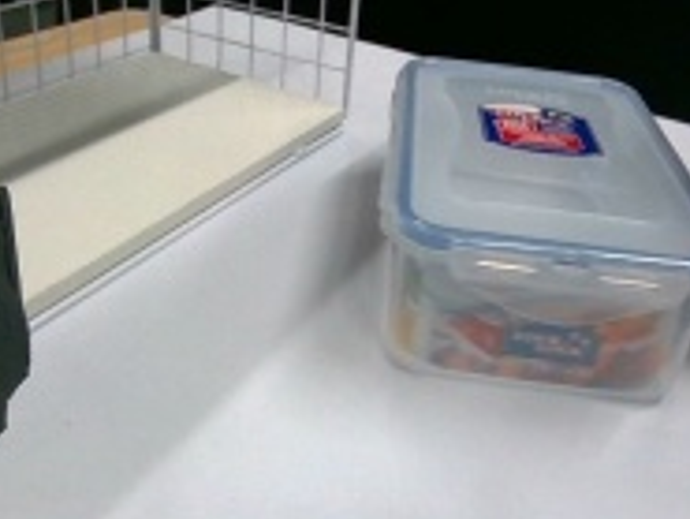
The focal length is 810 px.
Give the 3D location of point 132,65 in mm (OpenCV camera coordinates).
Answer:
(-142, -130, 527)

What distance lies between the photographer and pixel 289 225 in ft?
1.320

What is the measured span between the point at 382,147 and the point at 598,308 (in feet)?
0.762

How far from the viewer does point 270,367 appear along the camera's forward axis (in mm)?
310

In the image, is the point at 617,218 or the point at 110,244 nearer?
the point at 617,218

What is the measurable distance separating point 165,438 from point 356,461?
6.4cm

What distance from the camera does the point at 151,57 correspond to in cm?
54.5

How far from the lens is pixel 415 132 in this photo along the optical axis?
1.145ft

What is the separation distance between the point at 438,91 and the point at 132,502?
23.7cm

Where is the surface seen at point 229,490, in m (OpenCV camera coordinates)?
(-0.036, 0.072, 0.259)

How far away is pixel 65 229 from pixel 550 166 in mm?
210

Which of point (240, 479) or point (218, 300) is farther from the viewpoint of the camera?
point (218, 300)

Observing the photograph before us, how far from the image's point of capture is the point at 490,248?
0.277 meters

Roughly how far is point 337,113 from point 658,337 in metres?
0.259

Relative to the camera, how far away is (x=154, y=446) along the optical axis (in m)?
0.271

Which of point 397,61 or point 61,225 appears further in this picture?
point 397,61

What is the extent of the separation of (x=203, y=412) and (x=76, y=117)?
9.27 inches

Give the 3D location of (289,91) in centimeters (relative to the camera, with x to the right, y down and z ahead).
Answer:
(-3.6, -10.9, 51.4)

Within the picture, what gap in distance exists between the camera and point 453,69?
0.419 meters

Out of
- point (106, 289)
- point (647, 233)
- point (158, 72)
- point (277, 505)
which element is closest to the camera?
point (277, 505)

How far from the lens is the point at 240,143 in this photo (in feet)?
1.452

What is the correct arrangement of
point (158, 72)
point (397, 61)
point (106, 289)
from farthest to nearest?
point (397, 61) → point (158, 72) → point (106, 289)

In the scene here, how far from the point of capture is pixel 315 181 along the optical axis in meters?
0.447
